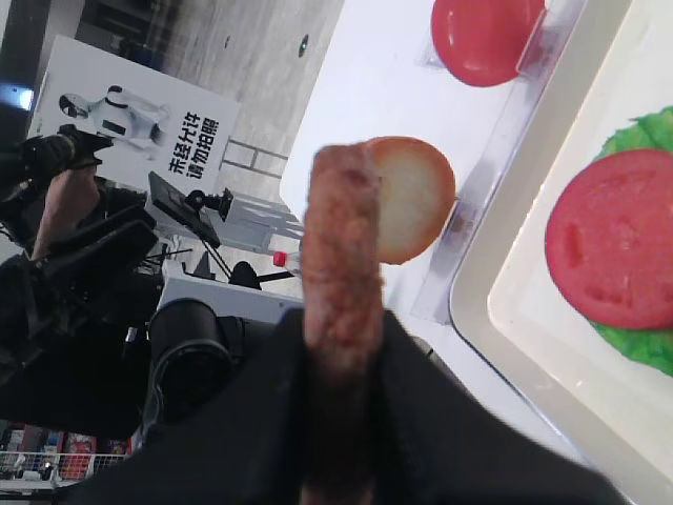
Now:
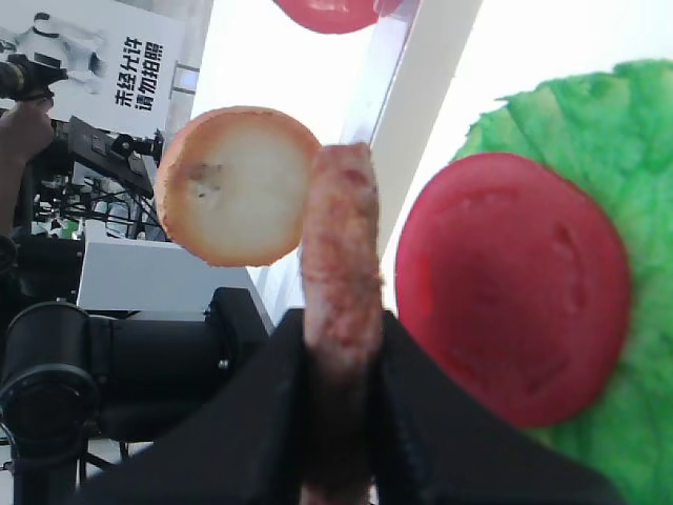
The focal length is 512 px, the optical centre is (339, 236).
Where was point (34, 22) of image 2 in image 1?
[107, 93]
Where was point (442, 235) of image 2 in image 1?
[588, 210]
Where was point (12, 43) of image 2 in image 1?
[85, 110]
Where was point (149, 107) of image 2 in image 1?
[199, 176]
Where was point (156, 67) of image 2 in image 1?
[210, 141]
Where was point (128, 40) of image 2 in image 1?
[189, 115]
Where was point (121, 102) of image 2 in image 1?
[174, 169]
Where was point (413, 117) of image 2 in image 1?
[543, 144]
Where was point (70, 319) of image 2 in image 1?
[206, 313]
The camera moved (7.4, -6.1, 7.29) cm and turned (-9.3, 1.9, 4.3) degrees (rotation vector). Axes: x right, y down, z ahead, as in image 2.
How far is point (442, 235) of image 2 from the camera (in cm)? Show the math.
Same point in image 1: (588, 210)
Lens distortion: small
With the camera's turn undone = (588, 210) rotated by (9.3, -1.9, -4.3) degrees = (567, 108)
Shift in y = 108 − 235 = -127 px
Pixels from centre = 108 − 236 = -128 px
Depth = (focal length × move down − pixels from centre × move ahead) ÷ shift = (512 × (-6.1) − (-128) × 7.29) ÷ (-127) = (-3123.2 − (-933.12)) ÷ (-127) = -2190.08 ÷ (-127) = 17.2 cm
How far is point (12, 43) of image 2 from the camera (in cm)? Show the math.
Same point in image 1: (85, 110)
Lens distortion: small
With the camera's turn undone = (85, 110) rotated by (9.3, -1.9, -4.3) degrees = (37, 36)
Shift in x = 37 − 12 = 25 px
Pixels from centre = 37 − 339 = -302 px
Depth = (focal length × move right − pixels from centre × move ahead) ÷ shift = (512 × 7.4 − (-302) × 7.29) ÷ 25 = (3788.8 − (-2201.58)) ÷ 25 = 5990.38 ÷ 25 = 239.6 cm
